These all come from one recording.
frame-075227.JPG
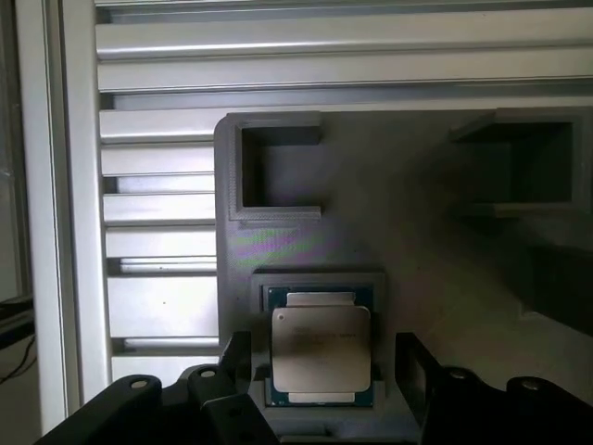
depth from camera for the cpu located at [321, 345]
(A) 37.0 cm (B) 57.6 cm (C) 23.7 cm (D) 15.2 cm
(D)
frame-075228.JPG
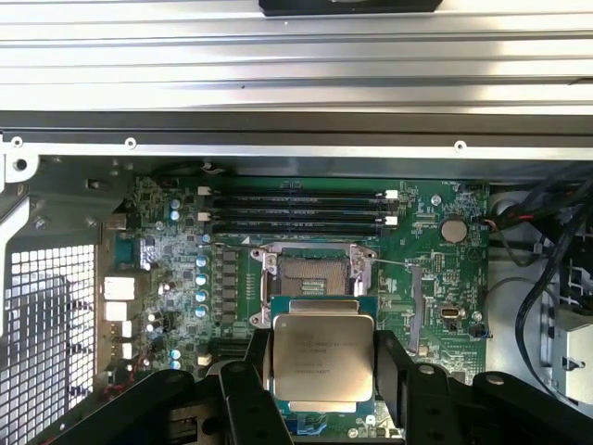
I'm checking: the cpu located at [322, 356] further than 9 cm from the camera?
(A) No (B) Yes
(B)
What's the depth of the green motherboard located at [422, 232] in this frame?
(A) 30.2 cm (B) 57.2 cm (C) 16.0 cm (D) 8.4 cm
(A)
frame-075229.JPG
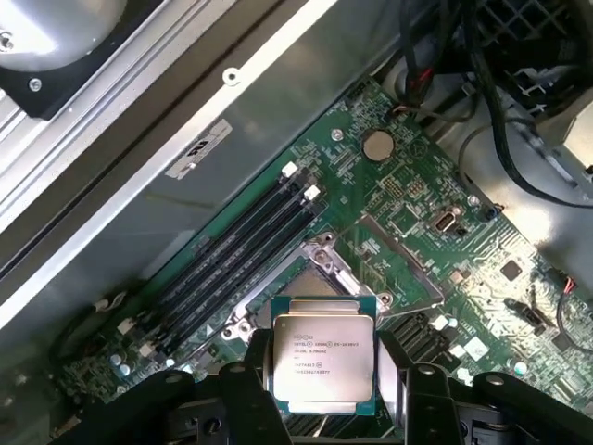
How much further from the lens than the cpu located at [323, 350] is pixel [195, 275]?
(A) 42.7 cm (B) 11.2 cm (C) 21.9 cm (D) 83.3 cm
(B)
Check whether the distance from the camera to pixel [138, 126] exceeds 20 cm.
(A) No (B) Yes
(A)
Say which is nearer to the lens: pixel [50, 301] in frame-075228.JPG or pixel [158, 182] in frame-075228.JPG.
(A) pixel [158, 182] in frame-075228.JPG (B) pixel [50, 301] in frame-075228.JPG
(B)
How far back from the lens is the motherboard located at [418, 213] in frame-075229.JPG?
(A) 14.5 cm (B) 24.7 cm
(B)
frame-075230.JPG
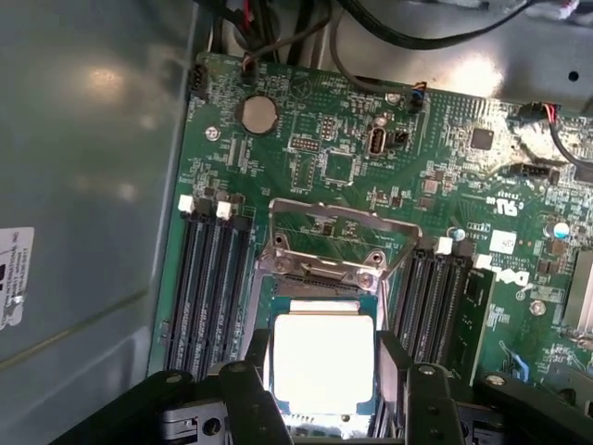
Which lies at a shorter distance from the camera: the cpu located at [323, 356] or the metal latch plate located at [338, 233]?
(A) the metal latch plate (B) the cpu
(B)
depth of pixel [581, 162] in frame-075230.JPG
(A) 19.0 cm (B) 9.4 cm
(A)
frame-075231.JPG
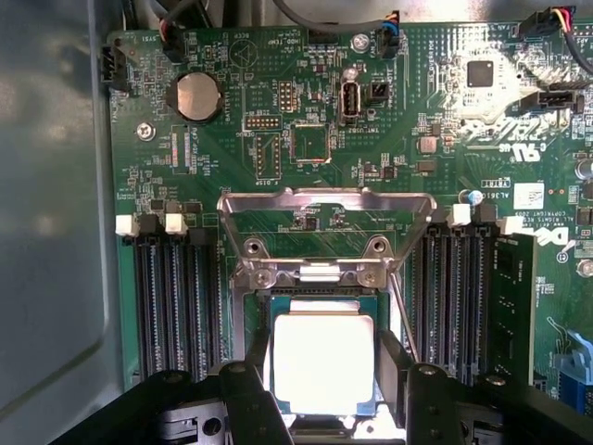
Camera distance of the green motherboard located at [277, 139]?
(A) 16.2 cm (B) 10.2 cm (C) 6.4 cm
(A)
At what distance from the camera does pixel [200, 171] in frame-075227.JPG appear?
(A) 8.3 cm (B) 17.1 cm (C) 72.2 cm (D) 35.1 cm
(B)
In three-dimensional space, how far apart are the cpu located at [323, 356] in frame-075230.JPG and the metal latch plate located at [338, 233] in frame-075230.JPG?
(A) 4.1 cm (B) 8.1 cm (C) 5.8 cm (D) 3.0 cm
(B)
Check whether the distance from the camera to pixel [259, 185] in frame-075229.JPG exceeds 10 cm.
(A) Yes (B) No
(A)
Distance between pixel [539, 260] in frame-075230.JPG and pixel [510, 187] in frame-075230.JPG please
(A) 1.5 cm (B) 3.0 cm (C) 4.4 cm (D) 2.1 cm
(C)
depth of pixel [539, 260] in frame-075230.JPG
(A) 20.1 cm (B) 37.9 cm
(A)
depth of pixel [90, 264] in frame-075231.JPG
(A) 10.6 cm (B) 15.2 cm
(B)
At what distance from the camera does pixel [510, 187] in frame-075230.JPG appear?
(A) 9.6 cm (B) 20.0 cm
(B)
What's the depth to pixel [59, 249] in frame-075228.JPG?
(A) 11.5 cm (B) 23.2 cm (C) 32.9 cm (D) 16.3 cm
(B)
